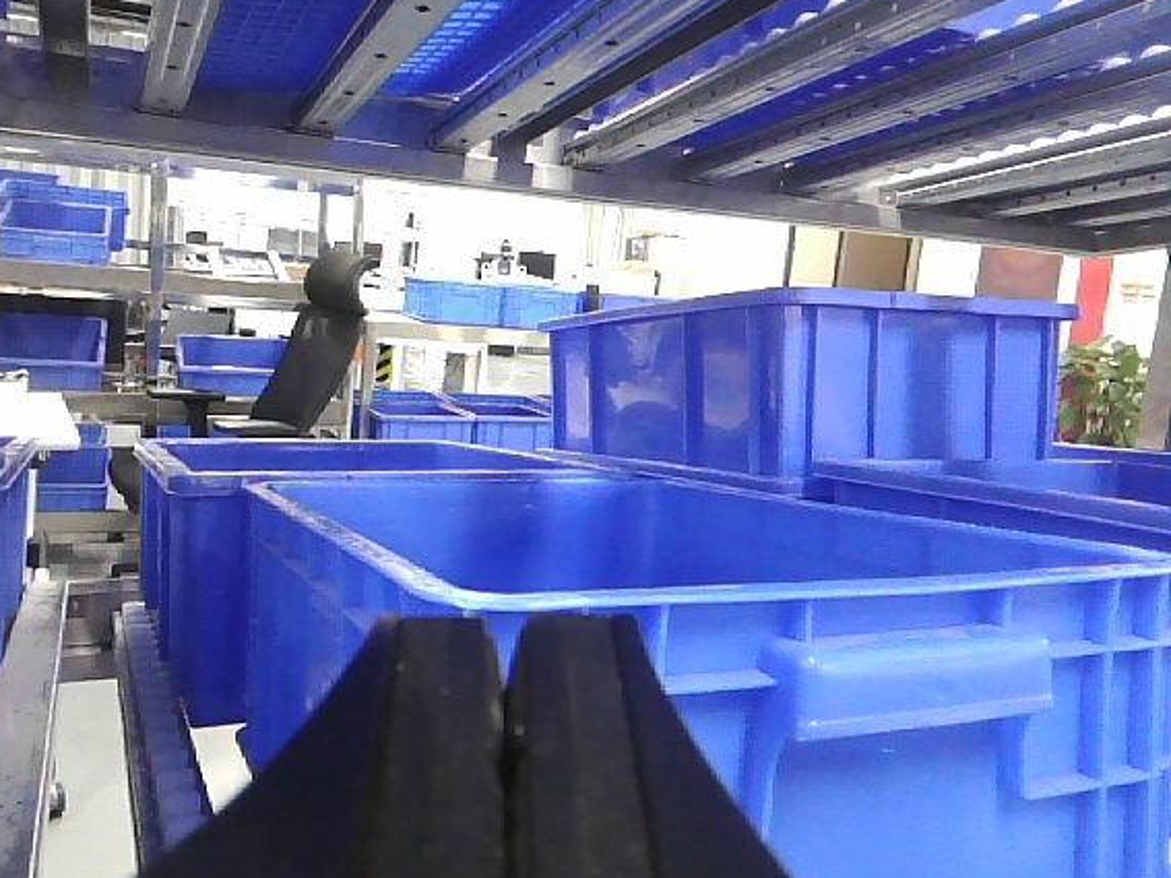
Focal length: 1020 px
Does the large blue bin at column 769, row 383 measure less than 30 cm from side to side? Yes or no?
=> yes
i need the depth for the large blue bin at column 769, row 383
Use cm. No need to be exact. Leave out the unit.
=> 85
How long is the large blue bin at column 769, row 383 at its longest point (cm)? No need to be exact. Leave out the unit.
=> 50
